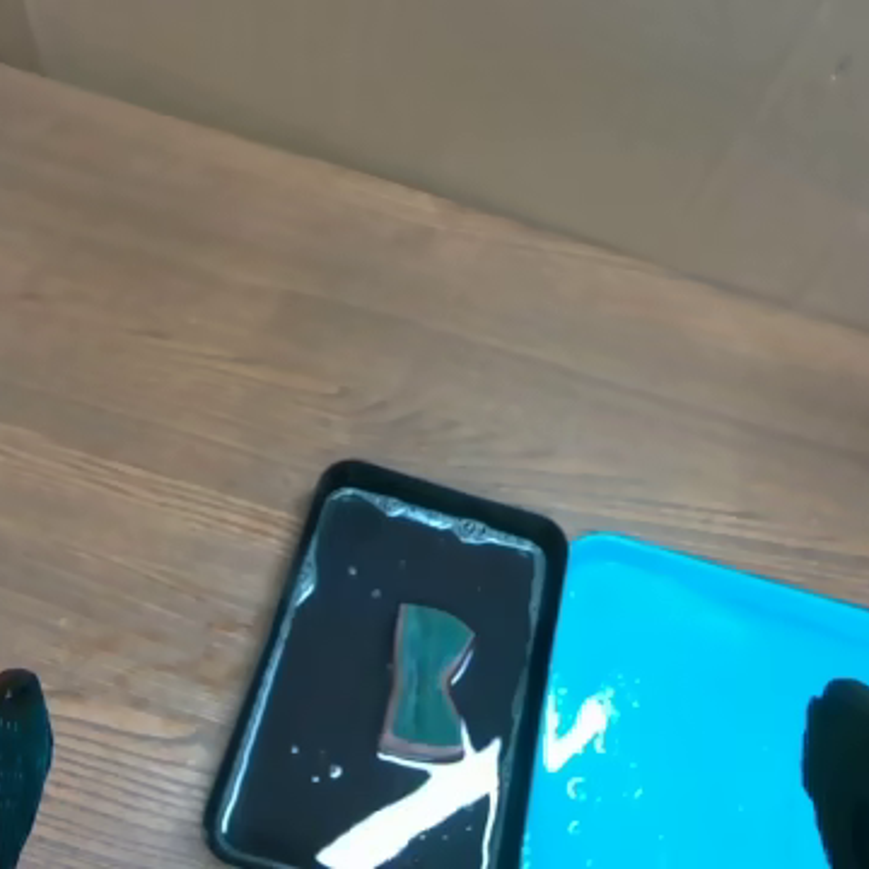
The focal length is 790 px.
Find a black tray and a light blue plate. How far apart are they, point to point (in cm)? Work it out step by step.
Black tray: at (409, 541), depth ~ 58.2 cm
Light blue plate: at (698, 652), depth ~ 58.2 cm
Gap across the image ~ 23.1 cm
Depth gap = 58.2 - 58.2 = 0.0 cm
Total distance = sqrt(gap across the image**2 + depth gap**2) = sqrt(23.1**2 + 0.0**2) = 23.1 cm
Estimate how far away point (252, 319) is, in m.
0.66
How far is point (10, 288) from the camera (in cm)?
63.6
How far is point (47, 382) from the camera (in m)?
0.60
